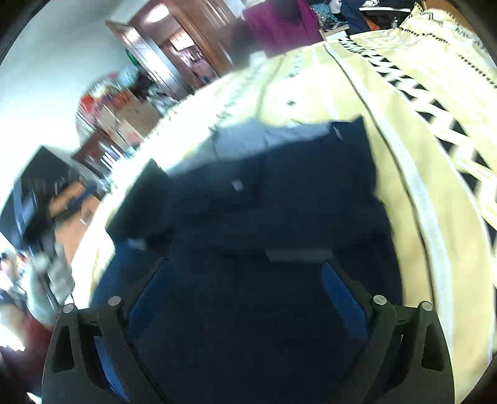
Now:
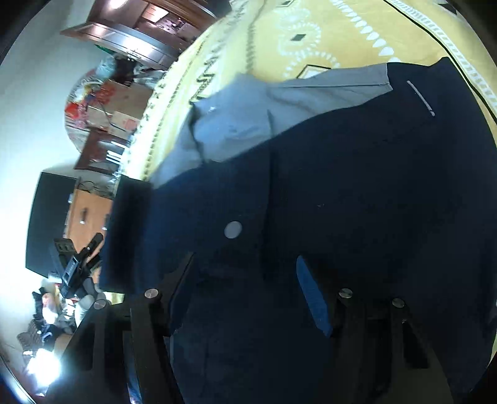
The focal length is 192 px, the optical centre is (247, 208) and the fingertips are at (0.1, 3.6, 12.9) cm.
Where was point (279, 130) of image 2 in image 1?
[268, 148]
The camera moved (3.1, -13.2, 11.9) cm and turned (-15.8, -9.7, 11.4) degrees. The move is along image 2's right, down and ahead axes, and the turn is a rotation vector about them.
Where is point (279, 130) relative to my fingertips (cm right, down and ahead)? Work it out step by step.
Same point in image 1: (268, 148)
Lens distortion: small
Corrected for the turn = (268, 148) rotated by (15.8, 9.7, -11.4) degrees = (287, 72)
Disparity in y = 72 - 130 = -58 px
Pixels from centre = 72 - 208 = -136 px
Depth = (focal length * move down - pixels from centre * move ahead) / disparity = (192 * (-13.2) - (-136) * 11.9) / (-58) = (-2534.4 - (-1618.4)) / (-58) = -916 / (-58) = 15.8 cm
Right of the camera ≈ 2.8 cm
Down from the camera ≈ -6.8 cm
From the fingertips = (right, down, depth) - fingertips = (2.8, -6.8, 15.8) - (0.1, 3.6, 12.9) = (2.7, -10.4, 2.9) cm
Between the fingers? no
